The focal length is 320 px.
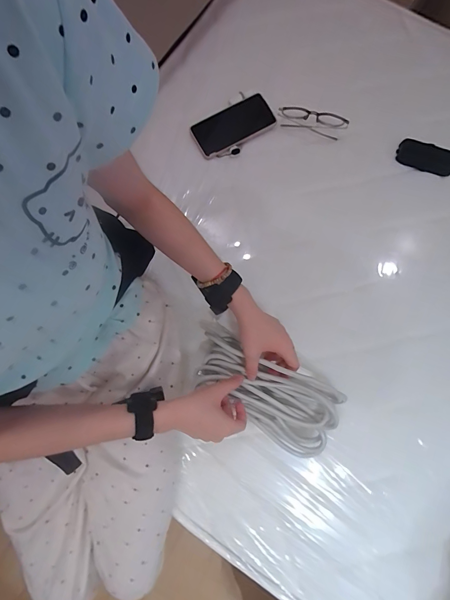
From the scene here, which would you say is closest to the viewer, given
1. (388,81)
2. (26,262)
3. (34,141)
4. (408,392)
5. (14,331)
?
(34,141)

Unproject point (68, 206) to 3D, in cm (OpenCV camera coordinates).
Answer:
(-10.0, -6.0, 20.4)

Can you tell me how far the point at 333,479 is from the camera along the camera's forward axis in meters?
0.512

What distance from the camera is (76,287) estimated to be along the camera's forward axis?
248mm

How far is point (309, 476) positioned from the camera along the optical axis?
514 mm

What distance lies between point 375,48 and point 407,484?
0.942 meters

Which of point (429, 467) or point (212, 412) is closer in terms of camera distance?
point (212, 412)

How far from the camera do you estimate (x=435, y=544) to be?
1.630 feet

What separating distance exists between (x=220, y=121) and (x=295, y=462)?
66.1cm

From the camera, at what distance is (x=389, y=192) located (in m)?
0.635

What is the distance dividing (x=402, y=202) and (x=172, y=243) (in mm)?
496

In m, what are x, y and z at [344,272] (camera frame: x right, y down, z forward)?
(0.219, -0.051, 0.588)

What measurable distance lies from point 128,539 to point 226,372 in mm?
274

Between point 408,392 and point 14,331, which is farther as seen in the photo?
point 408,392

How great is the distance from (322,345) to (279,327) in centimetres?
13.5

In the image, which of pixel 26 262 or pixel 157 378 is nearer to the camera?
pixel 26 262

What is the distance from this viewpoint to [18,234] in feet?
0.621

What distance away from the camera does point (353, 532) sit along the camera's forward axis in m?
0.496

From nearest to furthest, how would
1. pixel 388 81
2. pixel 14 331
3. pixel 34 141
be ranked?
pixel 34 141, pixel 14 331, pixel 388 81

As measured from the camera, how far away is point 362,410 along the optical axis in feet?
1.749

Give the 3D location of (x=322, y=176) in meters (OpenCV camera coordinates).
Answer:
(0.195, -0.246, 0.636)

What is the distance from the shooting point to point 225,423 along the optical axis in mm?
432

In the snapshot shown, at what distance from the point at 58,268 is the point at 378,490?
56.2 cm
